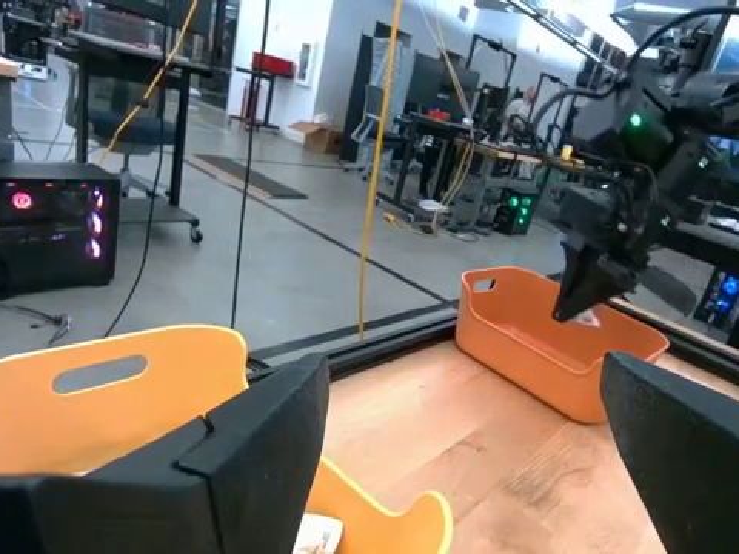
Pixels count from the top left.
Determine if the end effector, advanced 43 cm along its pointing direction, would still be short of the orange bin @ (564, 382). No
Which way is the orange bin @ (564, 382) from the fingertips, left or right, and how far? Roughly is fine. Best guess: 0.12 m to the right.
